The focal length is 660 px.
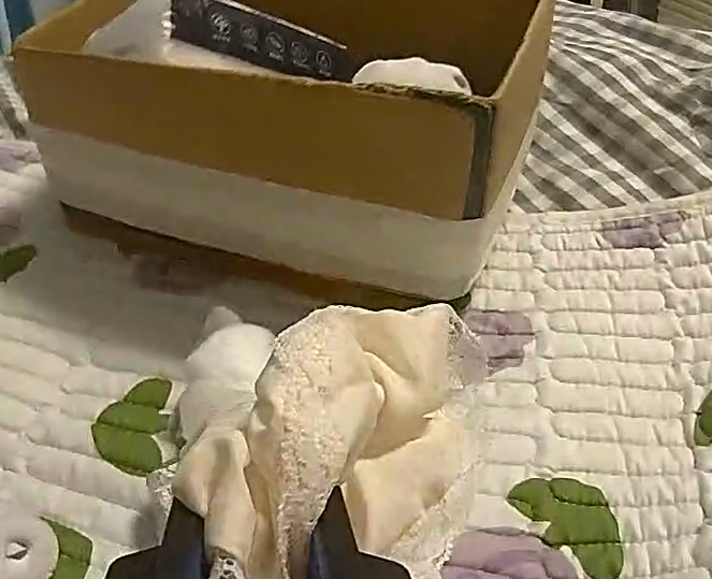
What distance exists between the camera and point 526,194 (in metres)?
0.36

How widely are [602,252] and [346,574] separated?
0.867 ft

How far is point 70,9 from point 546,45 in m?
0.23

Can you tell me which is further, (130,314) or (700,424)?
(130,314)

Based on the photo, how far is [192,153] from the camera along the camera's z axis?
0.25m

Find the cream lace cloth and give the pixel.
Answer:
(356, 416)

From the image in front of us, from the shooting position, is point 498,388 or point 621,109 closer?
point 498,388

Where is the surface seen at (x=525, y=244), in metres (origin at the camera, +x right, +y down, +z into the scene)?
(0.087, -0.023, 0.330)

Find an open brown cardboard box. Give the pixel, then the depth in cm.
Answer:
(280, 126), 23.4 cm

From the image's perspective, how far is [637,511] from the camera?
20.5 centimetres

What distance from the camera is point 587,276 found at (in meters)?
0.30

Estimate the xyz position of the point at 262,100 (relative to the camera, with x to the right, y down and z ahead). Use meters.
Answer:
(-0.032, -0.067, 0.228)

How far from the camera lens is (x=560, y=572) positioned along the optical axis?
0.628 ft

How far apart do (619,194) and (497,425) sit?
17.2 cm

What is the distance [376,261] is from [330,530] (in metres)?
0.17

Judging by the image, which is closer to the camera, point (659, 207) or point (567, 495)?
point (567, 495)

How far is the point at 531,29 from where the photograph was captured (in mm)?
252

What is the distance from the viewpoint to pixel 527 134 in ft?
1.01

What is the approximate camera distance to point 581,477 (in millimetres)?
220
